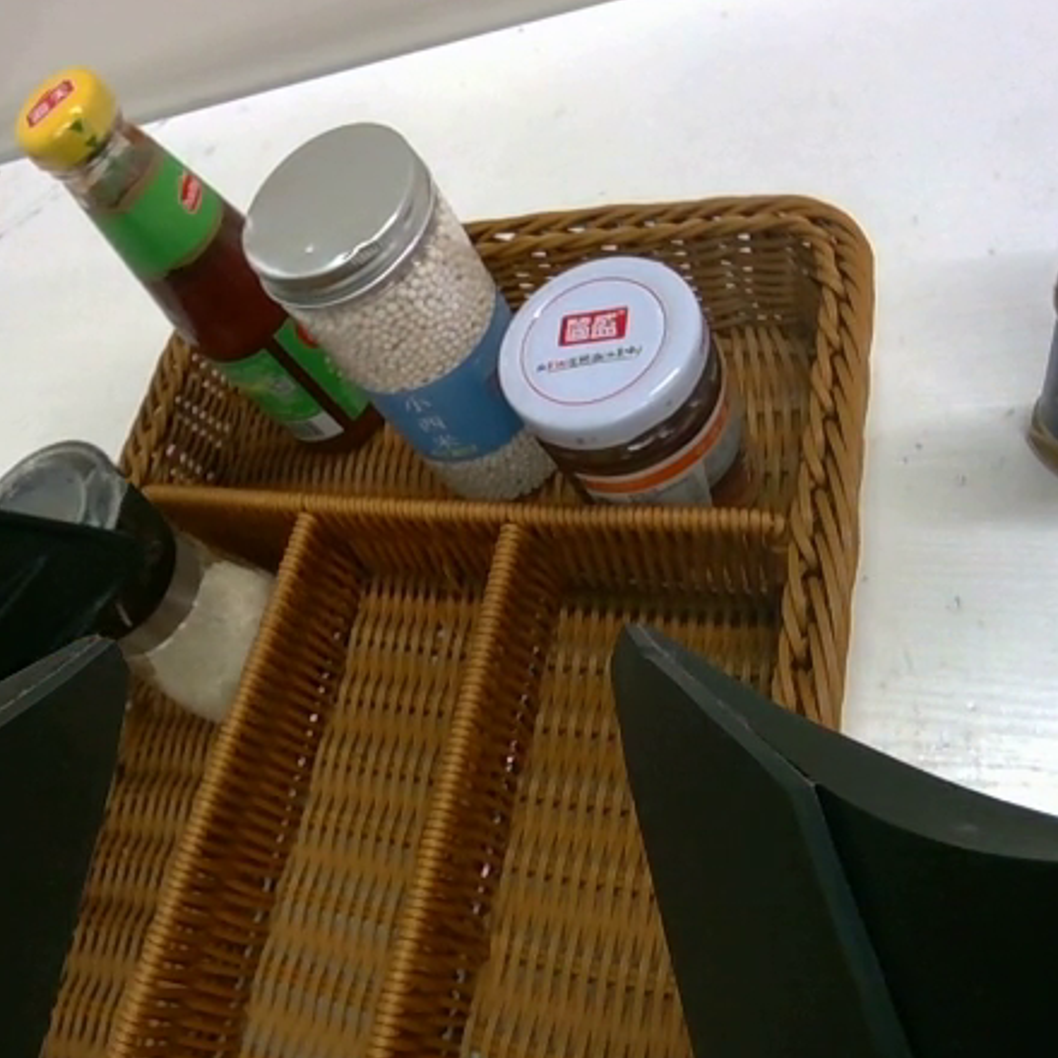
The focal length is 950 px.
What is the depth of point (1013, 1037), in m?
0.057
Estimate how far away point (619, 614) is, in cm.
34.4
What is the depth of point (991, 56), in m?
0.387
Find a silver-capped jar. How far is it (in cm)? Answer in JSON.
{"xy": [359, 246], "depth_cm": 26.0}
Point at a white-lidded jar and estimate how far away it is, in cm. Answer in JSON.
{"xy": [616, 378], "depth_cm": 26.8}
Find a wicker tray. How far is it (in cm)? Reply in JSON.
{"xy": [376, 893], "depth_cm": 33.1}
